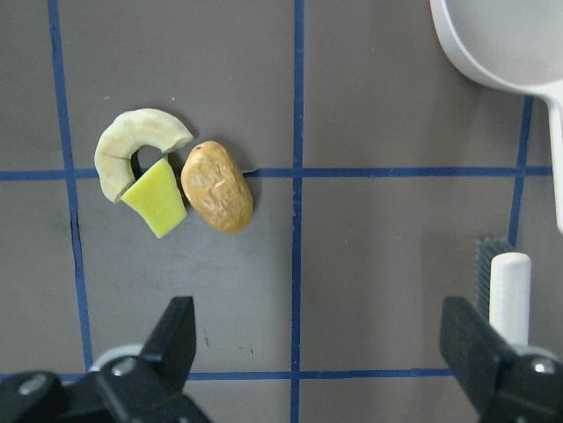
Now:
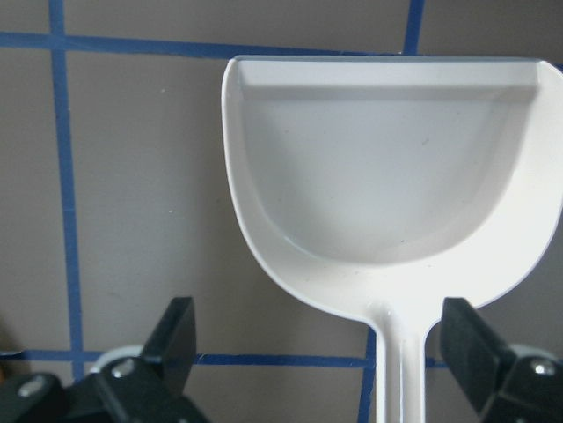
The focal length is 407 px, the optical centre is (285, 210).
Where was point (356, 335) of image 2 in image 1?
[510, 149]
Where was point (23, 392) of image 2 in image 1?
on the gripper
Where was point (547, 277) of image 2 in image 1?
out of view
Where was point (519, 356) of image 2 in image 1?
on the gripper
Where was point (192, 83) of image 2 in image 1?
out of view
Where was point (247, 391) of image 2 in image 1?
[427, 197]
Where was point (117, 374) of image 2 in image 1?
on the gripper
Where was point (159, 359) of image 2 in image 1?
on the gripper
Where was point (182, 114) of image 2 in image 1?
out of view
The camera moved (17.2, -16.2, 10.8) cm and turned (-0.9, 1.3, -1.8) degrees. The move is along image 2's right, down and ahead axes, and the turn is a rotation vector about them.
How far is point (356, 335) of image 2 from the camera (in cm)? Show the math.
Match in image 1: (510, 149)
Lens distortion: small
With the camera's turn undone = (510, 149) rotated by (0.9, -1.3, 1.8) degrees = (500, 150)
Disparity in y = 150 - 335 = -185 px
Pixels from centre = 150 - 210 = -60 px
Depth = (focal length * move down - pixels from centre * move ahead) / disparity = (407 * (-16.2) - (-60) * 10.8) / (-185) = (-6593.4 - (-648)) / (-185) = -5945.4 / (-185) = 32.1 cm
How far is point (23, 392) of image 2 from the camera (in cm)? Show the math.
Match in image 1: it moves with the camera, so can't triangulate
Depth by eye: about 9.0 cm
